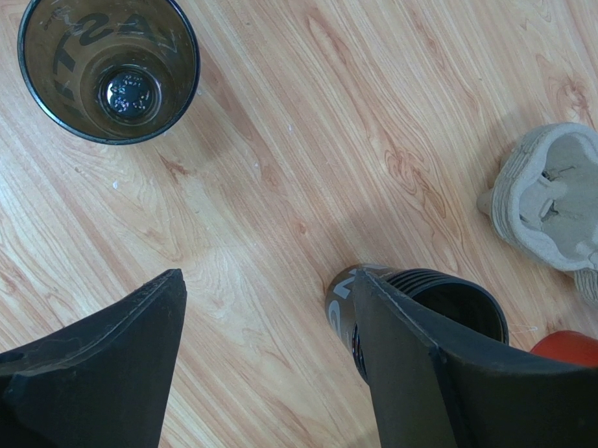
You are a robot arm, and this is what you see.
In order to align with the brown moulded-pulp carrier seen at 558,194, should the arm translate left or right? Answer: Right, that's it.
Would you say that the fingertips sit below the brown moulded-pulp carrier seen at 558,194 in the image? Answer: Yes.
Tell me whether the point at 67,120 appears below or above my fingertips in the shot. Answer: The point at 67,120 appears above the fingertips in the shot.
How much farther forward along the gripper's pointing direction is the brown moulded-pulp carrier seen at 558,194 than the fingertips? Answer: Close to 7.1 in.
